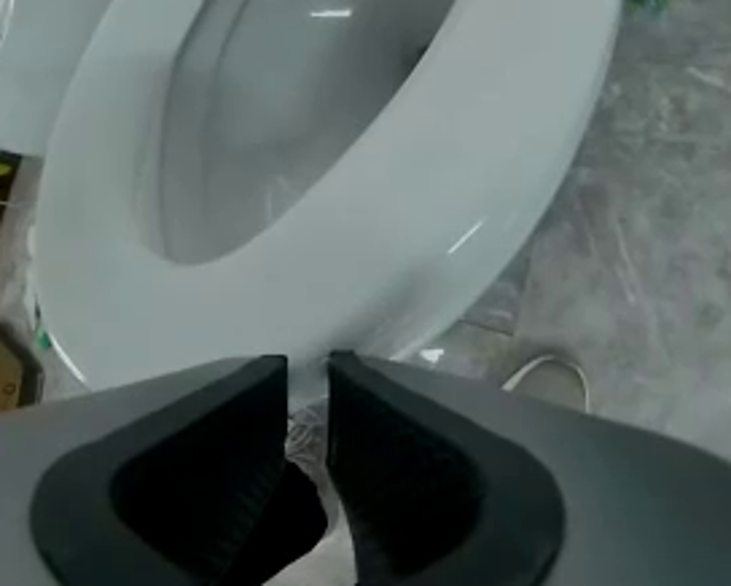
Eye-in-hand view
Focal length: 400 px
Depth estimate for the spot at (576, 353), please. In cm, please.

50.3 centimetres.

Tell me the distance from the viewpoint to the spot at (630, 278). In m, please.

0.478 metres.

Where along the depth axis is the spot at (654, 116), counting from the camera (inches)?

17.9 inches.

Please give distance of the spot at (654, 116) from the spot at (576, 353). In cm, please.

31.8 centimetres.

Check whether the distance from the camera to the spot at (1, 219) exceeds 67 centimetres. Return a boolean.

True

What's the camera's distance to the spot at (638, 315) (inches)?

18.7 inches.

